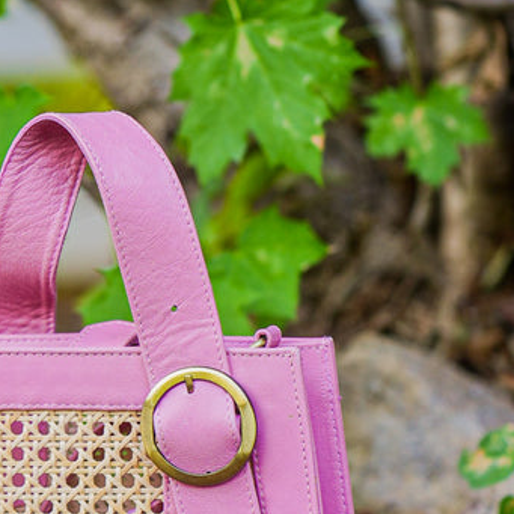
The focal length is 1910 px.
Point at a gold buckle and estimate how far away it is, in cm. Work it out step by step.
Pixel: (189, 383)
Endpoints: (162, 380), (238, 471)
Size in the image = sqrt((238 - 162)**2 + (471 - 380)**2) = 119 px
Physical size ~ 4.7 cm
Depth = focal length * physical size / size in the image = 1910 * 4.7 / 119 = 75.4 cm
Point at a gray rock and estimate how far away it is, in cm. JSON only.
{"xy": [428, 439], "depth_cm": 108.7}
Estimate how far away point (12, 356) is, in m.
0.787
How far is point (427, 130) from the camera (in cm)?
107.1
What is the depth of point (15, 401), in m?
0.787
